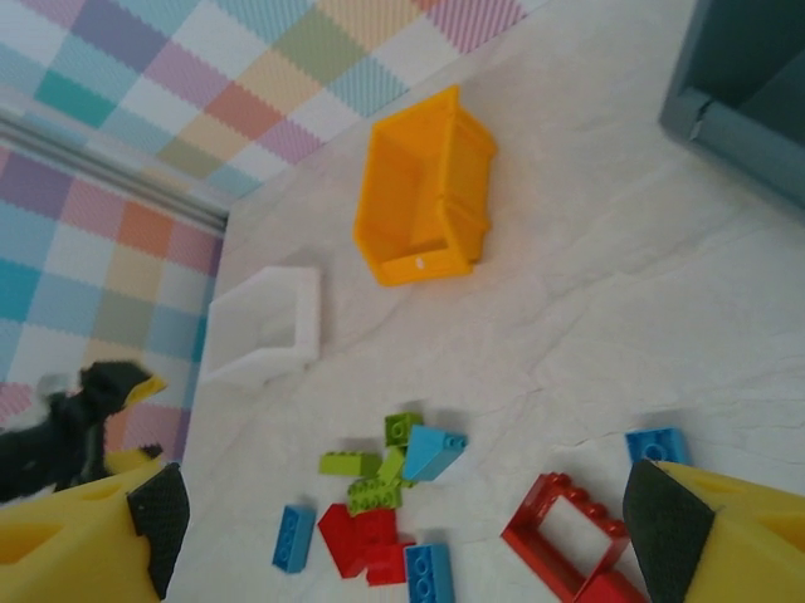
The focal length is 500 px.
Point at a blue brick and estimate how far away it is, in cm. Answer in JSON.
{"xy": [294, 537], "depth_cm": 52.5}
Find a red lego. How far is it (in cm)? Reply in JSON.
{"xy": [336, 526], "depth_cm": 49.1}
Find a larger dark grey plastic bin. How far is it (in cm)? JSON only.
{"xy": [736, 93], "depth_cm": 35.1}
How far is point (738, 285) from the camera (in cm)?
33.2
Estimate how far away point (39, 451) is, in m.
0.417
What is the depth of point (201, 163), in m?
0.843
